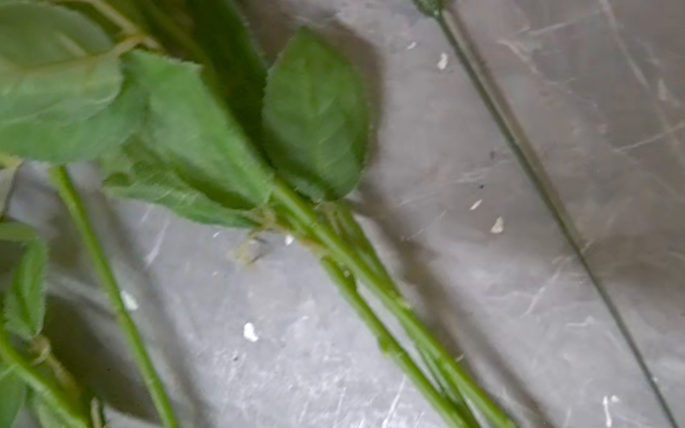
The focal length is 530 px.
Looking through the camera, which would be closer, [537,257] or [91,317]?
[537,257]

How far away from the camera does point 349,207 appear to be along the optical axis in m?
0.188

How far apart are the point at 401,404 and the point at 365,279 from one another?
51mm

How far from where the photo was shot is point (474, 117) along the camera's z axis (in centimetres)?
17.3

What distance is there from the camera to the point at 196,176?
17.0 cm

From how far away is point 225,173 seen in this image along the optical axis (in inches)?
6.67

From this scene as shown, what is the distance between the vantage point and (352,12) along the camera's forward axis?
0.184 m

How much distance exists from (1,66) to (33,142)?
0.023 metres

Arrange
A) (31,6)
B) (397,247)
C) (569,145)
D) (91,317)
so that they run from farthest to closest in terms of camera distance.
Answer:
(91,317)
(397,247)
(569,145)
(31,6)

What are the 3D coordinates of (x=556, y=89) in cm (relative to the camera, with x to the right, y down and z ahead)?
(6.7, -3.5, 16.4)

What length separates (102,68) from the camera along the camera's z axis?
15.2 cm

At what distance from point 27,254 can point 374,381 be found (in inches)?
5.42

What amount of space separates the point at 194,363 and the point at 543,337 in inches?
5.26

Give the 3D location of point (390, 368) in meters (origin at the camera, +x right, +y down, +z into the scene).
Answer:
(0.018, 0.052, 0.186)

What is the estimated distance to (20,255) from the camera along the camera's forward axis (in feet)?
0.689

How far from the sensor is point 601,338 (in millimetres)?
163

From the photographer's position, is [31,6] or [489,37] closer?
[31,6]

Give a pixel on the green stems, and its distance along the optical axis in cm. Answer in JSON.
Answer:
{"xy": [457, 387], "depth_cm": 16.8}
